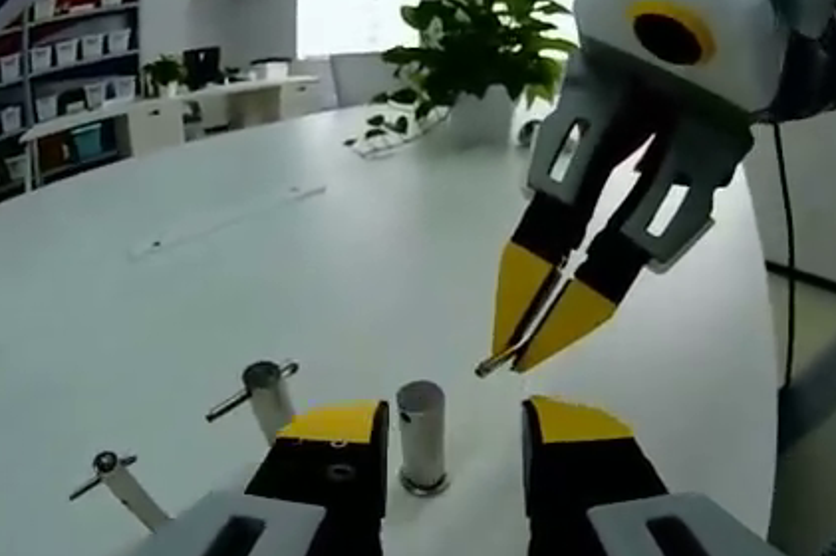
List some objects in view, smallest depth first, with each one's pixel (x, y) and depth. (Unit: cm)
1. silver metal cylinder: [419, 404], 15.4 cm
2. silver metal cylinder: [265, 382], 15.9 cm
3. green potted plant: [163, 74], 252.2 cm
4. white storage bin: [118, 40], 336.9 cm
5. white storage bin: [124, 88], 354.3 cm

